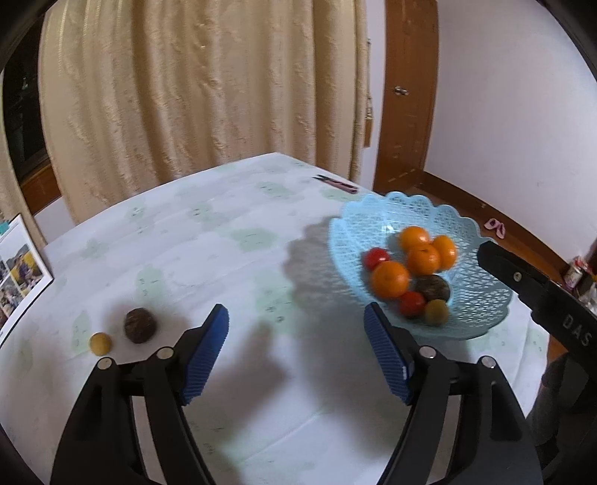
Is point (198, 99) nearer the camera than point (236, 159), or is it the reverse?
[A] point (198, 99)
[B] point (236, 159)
A
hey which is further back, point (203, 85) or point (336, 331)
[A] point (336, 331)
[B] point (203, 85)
B
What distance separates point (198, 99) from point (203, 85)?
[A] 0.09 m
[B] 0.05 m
B
